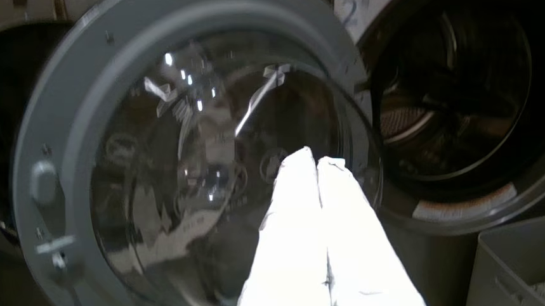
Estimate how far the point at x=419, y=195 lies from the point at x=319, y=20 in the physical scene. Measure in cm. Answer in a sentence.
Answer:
distance from the point at x=319, y=20 to the point at x=419, y=195 is roughly 46.9 cm
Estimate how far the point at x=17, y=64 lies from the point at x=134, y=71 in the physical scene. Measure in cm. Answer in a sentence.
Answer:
distance from the point at x=134, y=71 to the point at x=17, y=64 is roughly 32.4 cm
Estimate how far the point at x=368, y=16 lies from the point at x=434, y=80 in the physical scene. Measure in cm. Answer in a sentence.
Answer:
distance from the point at x=434, y=80 to the point at x=368, y=16 is roughly 72.5 cm
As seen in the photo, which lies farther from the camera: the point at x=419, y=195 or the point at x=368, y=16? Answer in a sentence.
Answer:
Between the point at x=419, y=195 and the point at x=368, y=16, the more distant from the lens is the point at x=419, y=195.
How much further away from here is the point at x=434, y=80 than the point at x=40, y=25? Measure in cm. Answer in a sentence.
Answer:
The difference in camera distance, the point at x=434, y=80 minus the point at x=40, y=25, is 67.8 cm.
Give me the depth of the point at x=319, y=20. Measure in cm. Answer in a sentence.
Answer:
Along the camera's viewing axis, the point at x=319, y=20 is 58.9 cm out.
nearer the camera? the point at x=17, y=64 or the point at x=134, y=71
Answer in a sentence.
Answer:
Comparing the point at x=17, y=64 with the point at x=134, y=71, the nearer to the camera is the point at x=134, y=71.
